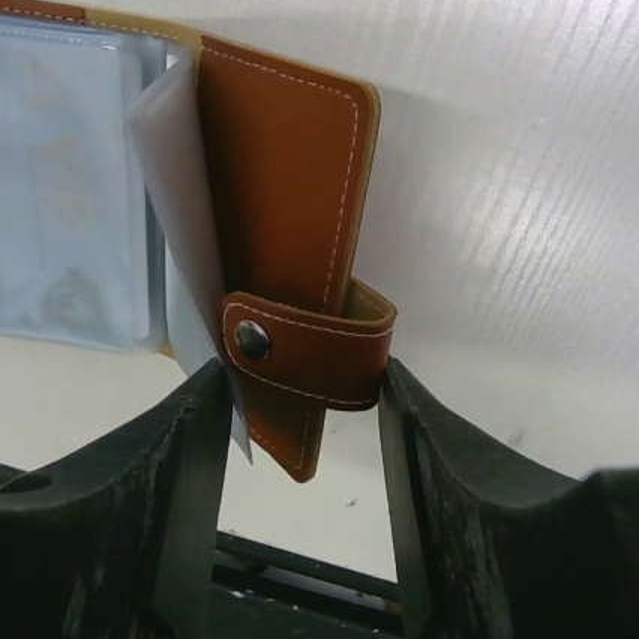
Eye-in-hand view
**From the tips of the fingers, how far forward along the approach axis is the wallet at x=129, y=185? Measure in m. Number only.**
0.048

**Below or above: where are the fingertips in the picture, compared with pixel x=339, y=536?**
Above.

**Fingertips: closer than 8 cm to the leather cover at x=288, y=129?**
Yes.

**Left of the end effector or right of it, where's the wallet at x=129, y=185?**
left

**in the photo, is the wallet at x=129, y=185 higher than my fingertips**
Yes.

